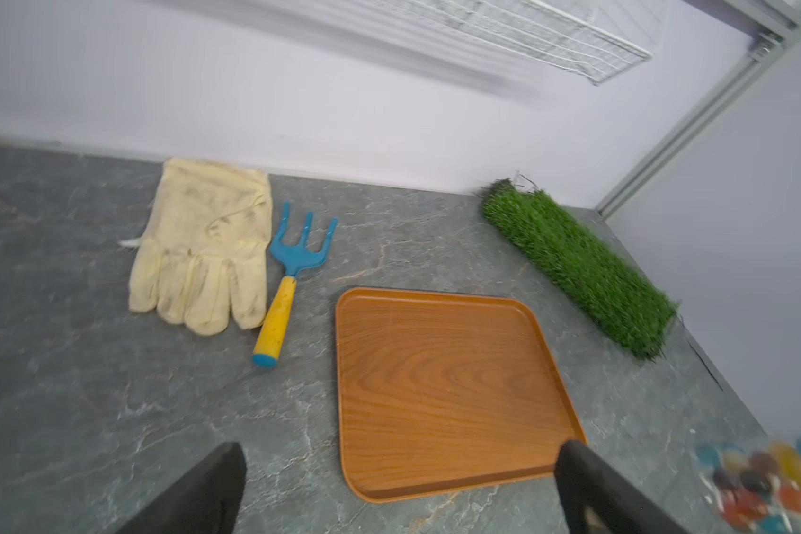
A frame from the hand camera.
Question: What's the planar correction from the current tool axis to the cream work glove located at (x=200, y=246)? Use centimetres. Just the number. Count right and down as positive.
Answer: [-22.6, 4.8]

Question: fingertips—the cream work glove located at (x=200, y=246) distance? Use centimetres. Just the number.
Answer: 37.0

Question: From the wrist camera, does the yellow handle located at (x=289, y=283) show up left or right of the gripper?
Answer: left

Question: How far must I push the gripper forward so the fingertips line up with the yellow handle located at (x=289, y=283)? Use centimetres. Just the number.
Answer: 27.0

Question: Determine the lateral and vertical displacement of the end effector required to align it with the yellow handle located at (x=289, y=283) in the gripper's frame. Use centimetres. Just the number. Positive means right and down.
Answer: [-12.2, 8.4]

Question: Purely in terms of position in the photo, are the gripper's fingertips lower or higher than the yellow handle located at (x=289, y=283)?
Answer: lower

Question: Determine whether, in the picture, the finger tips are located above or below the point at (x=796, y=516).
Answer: above

